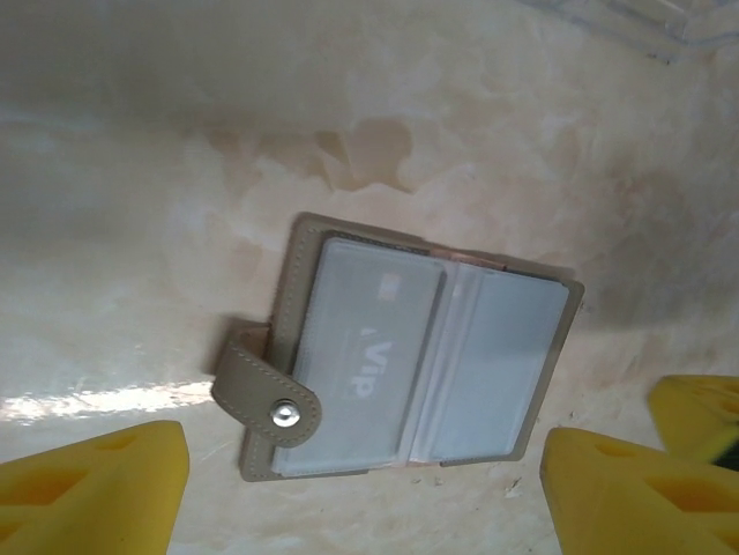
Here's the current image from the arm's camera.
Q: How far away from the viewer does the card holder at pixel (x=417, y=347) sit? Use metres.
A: 0.192 metres.
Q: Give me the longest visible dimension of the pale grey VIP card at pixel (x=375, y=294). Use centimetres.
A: 9.5 centimetres.
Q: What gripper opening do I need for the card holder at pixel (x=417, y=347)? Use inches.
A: 4.0 inches.
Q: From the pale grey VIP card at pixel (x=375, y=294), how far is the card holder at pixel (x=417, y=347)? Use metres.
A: 0.033 metres.
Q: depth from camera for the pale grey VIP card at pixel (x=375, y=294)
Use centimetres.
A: 17.6 centimetres.
